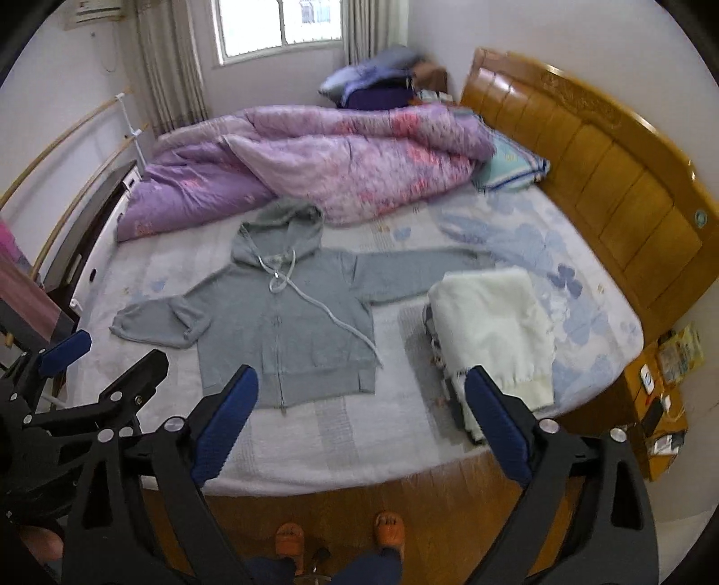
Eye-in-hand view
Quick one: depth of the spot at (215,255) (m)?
0.819
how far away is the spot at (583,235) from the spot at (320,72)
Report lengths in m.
3.070
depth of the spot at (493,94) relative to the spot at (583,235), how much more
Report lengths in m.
0.321
